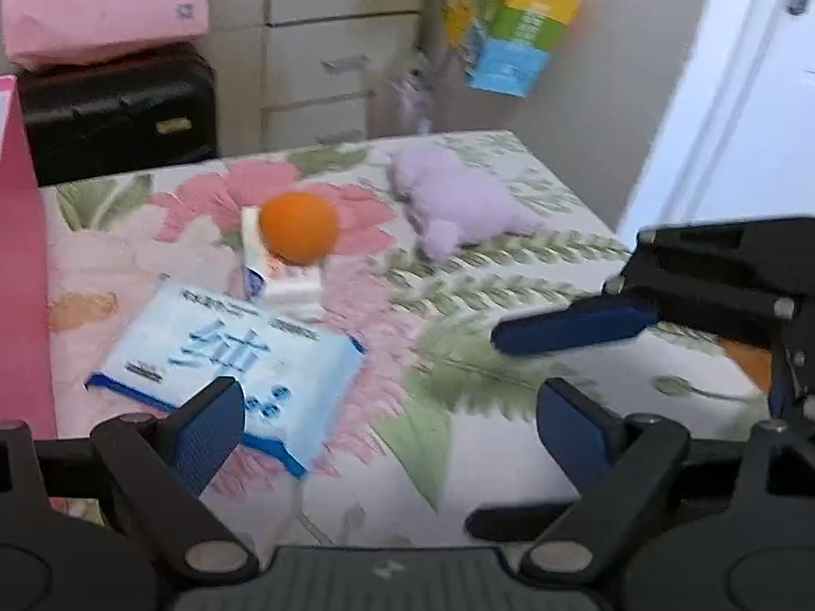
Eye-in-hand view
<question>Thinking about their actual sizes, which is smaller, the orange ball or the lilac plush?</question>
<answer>the orange ball</answer>
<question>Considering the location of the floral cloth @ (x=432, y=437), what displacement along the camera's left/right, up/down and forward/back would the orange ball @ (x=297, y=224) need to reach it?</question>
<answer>right 72 mm / down 109 mm / back 35 mm</answer>
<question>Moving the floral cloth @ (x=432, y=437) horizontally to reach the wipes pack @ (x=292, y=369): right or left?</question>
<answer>left</answer>
